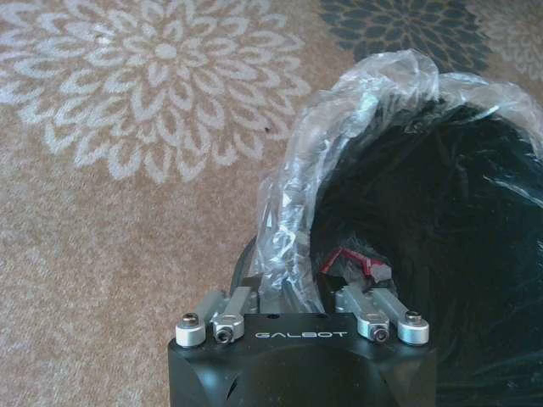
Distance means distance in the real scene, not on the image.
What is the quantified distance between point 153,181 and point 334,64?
0.371 m

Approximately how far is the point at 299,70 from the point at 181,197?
0.980ft

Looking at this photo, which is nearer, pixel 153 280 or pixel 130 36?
pixel 153 280

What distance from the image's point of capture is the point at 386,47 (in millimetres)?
640

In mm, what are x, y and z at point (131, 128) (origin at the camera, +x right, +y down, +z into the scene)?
(-193, -109, 454)

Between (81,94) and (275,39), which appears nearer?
(81,94)

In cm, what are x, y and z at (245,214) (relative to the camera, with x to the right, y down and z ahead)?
(-3.6, 0.7, 44.5)

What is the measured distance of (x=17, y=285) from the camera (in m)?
0.358

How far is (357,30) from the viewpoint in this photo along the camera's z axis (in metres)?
0.627

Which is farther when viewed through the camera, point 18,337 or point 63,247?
point 63,247

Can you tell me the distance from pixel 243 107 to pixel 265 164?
10.0cm

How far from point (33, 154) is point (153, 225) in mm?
174

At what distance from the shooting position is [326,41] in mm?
598

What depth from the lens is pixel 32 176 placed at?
0.402 metres

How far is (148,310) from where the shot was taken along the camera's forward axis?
1.237 feet

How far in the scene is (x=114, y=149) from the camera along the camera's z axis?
1.434ft

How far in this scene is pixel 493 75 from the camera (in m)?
0.675
